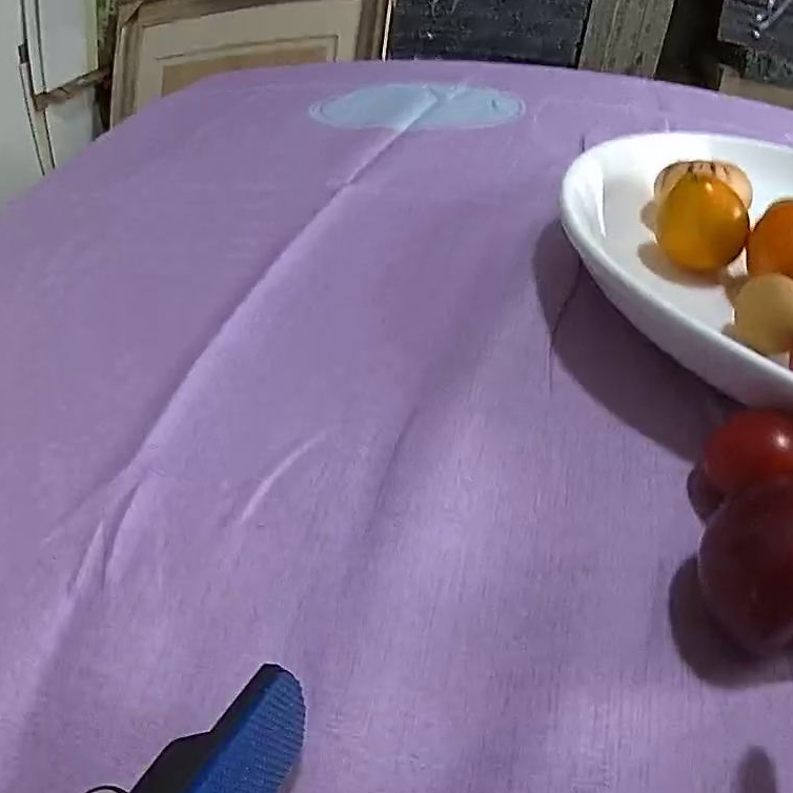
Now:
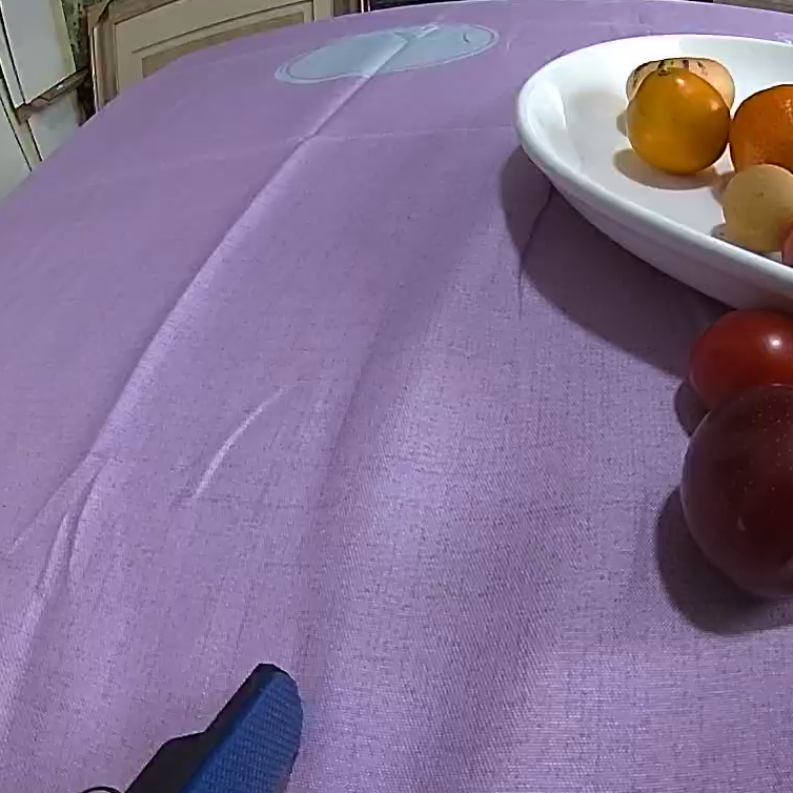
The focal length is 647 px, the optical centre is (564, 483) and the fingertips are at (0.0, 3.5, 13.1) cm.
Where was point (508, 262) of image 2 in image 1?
[540, 337]
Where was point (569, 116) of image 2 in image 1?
[604, 206]
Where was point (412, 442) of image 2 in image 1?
[455, 495]
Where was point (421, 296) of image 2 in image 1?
[460, 358]
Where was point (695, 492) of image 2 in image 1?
[711, 565]
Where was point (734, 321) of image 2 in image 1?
[747, 419]
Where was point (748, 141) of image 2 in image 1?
[764, 251]
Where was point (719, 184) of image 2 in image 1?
[733, 286]
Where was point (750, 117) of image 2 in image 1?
[769, 229]
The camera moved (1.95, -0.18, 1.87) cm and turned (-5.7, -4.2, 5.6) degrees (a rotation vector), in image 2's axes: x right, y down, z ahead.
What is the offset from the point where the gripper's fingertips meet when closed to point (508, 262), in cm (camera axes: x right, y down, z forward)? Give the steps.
In image 1: (540, 337)
Lens distortion: small
With the camera's turn undone = (540, 337) rotated by (5.7, 4.2, -5.6) degrees = (570, 269)
Shift in x = 570 - 508 = 62 px
Pixels from centre = 570 - 564 = 6 px
Depth = (focal length * move right - pixels from centre * move ahead) / shift = (647 * 1.95 - 6 * 1.87) / 62 = (1261.65 - 11.22) / 62 = 1250.43 / 62 = 20.2 cm
Right of the camera ~ -1.8 cm
Down from the camera ~ -7.2 cm
From the fingertips = (right, down, depth) - fingertips = (-1.8, -7.2, 20.2) - (0.0, 3.5, 13.1) = (-1.8, -10.7, 7.1) cm
Between the fingers? no
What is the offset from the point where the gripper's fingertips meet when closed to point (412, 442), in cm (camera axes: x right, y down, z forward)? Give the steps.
In image 1: (455, 495)
Lens distortion: small
With the camera's turn undone = (455, 495) rotated by (5.7, 4.2, -5.6) degrees = (502, 439)
Shift in x = 502 - 412 = 90 px
Pixels from centre = 502 - 564 = -62 px
Depth = (focal length * move right - pixels from centre * move ahead) / shift = (647 * 1.95 - (-62) * 1.87) / 90 = (1261.65 - (-115.94)) / 90 = 1377.59 / 90 = 15.3 cm
Right of the camera = (x - centre x) * depth / focal length = (412 - 564) * 15.3 / 647 = -3.6 cm
Down from the camera = (y - centre y) * depth / focal length = (442 - 483) * 15.3 / 647 = -1.0 cm
From the fingertips = (right, down, depth) - fingertips = (-3.6, -1.0, 15.3) - (0.0, 3.5, 13.1) = (-3.6, -4.5, 2.2) cm
Between the fingers? no
